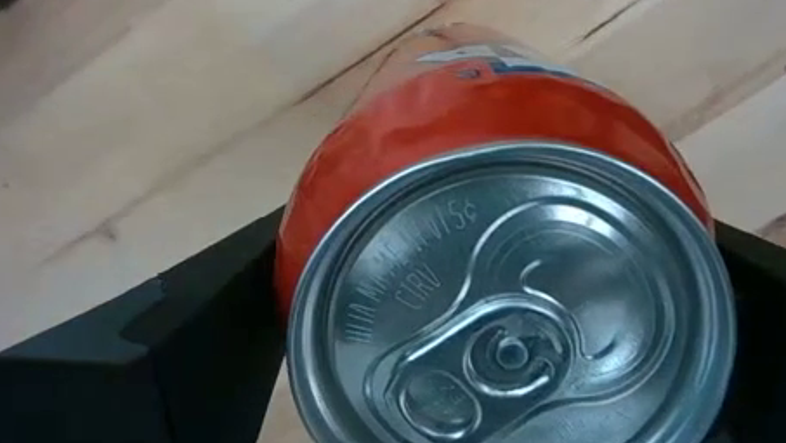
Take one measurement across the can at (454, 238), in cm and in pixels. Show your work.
Actual size ≈ 5.7 cm
Edge pixels: (280, 237), (712, 240)
Size in the image = √((712 − 280)² + (240 − 237)²) = 432 px
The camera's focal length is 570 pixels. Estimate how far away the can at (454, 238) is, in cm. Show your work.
Depth = focal length × actual size / size in the image = 570 × 5.7 / 432 = 7.5 cm
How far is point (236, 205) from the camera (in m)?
0.20
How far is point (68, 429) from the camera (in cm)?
4.3
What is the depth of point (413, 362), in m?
0.07
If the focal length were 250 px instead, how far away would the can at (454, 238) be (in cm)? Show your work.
Depth = focal length × actual size / size in the image = 250 × 5.7 / 432 = 3.3 cm
